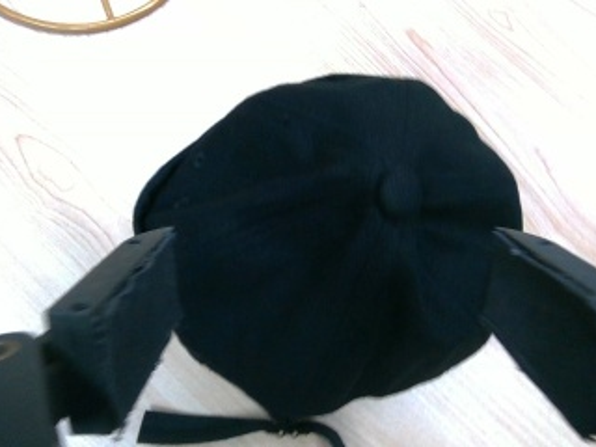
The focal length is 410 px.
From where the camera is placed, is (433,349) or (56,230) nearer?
(433,349)

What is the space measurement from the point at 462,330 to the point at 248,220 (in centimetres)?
10.1

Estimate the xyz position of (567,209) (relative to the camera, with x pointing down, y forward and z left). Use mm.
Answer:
(-9, 267, -179)

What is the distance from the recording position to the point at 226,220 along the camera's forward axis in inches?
6.75

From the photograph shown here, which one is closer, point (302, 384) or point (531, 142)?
point (302, 384)

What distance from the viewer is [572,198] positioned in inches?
10.58

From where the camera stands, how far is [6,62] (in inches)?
9.48

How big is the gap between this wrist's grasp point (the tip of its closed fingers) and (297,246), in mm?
55

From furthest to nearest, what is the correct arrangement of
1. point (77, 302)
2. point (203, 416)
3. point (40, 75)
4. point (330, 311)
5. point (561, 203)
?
point (561, 203) → point (40, 75) → point (203, 416) → point (330, 311) → point (77, 302)

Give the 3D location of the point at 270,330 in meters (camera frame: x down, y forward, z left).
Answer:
(0.045, 0.172, 0.011)

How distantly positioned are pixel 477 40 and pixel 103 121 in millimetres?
252

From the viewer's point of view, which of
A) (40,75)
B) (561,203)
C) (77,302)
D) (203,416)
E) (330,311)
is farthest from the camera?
(561,203)

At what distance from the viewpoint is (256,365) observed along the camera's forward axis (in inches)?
6.95

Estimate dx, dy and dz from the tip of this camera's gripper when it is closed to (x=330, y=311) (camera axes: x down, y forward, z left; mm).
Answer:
(29, 52, -5)

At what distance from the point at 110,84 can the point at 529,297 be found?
0.251 metres

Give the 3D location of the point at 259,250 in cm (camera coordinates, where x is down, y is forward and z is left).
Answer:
(1.1, 16.9, 1.6)

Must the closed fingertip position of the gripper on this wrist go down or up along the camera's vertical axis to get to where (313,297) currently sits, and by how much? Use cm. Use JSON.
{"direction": "down", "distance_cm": 2.4}

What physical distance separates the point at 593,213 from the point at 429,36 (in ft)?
0.531

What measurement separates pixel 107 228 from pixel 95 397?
0.616 ft

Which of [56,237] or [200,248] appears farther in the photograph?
[56,237]

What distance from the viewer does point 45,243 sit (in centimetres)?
22.9

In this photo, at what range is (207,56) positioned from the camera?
255 mm

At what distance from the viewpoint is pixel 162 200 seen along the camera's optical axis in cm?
19.5

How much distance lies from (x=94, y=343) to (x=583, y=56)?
0.351 m

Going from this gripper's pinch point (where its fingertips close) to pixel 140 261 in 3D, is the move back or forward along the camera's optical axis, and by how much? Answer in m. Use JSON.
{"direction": "back", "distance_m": 0.032}

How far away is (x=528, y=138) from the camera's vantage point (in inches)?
10.67

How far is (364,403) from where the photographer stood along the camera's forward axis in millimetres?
232
